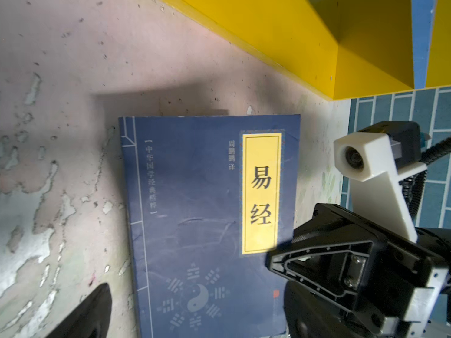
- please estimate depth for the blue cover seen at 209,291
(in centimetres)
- I'd say 15.4cm.
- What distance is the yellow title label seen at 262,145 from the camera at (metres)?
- 0.141m from the camera.
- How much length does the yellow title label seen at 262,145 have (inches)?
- around 3.3in
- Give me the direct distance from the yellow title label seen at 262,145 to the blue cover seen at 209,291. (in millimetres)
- It's about 108mm.
